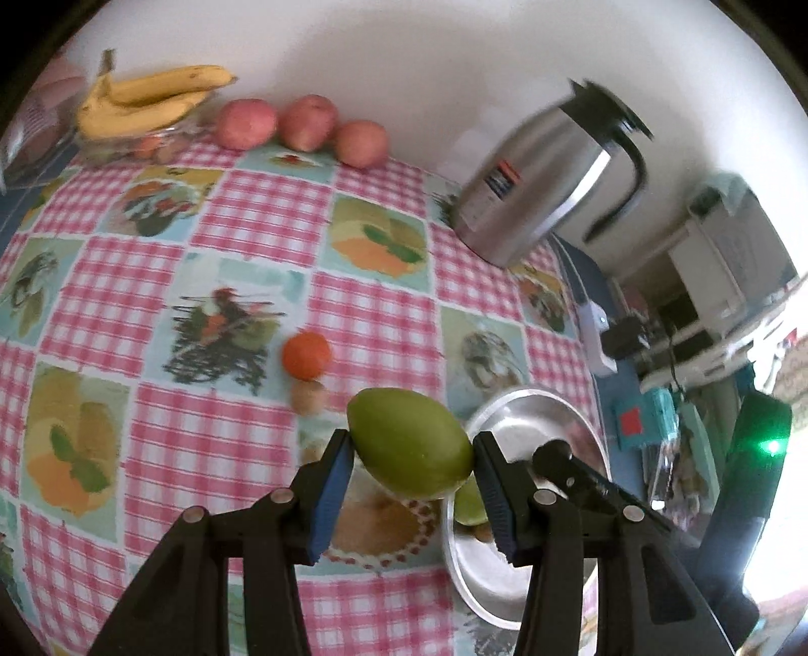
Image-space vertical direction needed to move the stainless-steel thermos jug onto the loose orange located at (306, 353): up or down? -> down
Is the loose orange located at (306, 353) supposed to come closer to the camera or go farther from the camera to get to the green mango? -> closer
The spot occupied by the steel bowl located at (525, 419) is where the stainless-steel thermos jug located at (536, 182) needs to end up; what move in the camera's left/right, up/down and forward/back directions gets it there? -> 0.8 inches to the left, 10.0 inches down, 0.6 inches forward
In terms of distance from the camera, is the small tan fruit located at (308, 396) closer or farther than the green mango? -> farther
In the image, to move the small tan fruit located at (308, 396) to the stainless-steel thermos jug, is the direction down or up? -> up
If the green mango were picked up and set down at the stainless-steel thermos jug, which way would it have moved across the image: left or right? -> right
